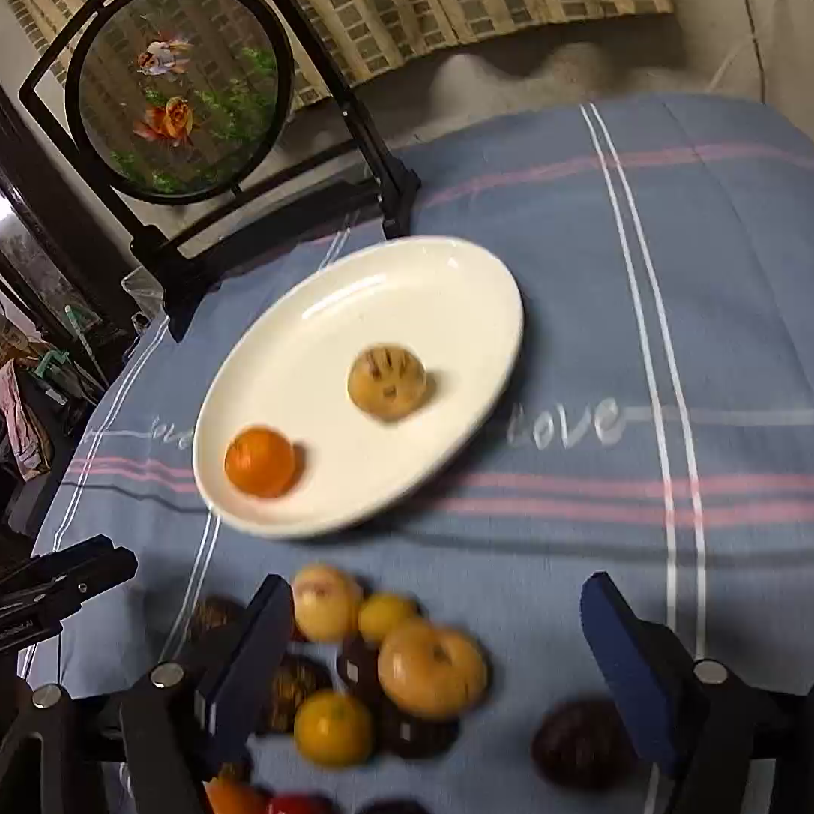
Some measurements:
the big tan fruit near <433, 668> to the lone dark fruit near <582, 743> dist:
6.6 centimeters.
the tan streaked fruit near <387, 384> width, estimated:
4.6 centimeters.
closer to camera (the blue striped tablecloth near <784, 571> vs the orange):
The blue striped tablecloth.
deeper of the lone dark fruit near <582, 743> and the big tan fruit near <433, 668>:
The big tan fruit.
viewer distance to the tan streaked fruit near <387, 384>:
25.3 centimeters.
